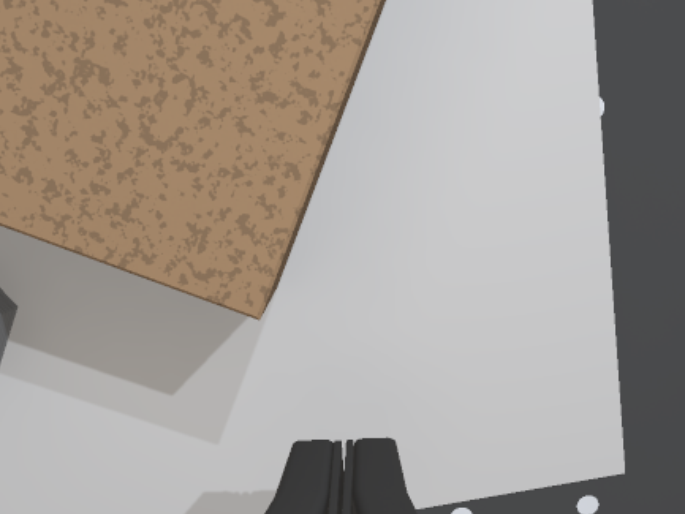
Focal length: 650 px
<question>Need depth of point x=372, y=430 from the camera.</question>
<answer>It's about 181 mm away.</answer>
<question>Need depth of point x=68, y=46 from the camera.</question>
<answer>It's about 133 mm away.</answer>
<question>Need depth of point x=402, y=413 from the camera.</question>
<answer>It's about 180 mm away.</answer>
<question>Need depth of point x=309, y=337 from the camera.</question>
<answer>It's about 177 mm away.</answer>
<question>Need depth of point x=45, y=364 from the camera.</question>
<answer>It's about 180 mm away.</answer>
